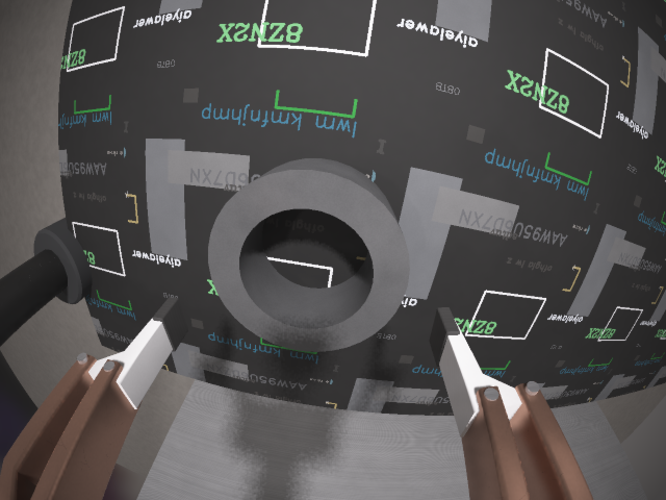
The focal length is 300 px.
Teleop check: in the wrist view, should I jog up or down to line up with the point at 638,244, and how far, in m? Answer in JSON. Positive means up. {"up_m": 0.002}
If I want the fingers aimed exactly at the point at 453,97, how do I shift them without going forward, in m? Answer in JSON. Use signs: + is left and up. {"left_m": -0.084, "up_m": 0.094}
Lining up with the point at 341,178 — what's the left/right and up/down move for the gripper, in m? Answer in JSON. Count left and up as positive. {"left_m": -0.015, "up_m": 0.047}
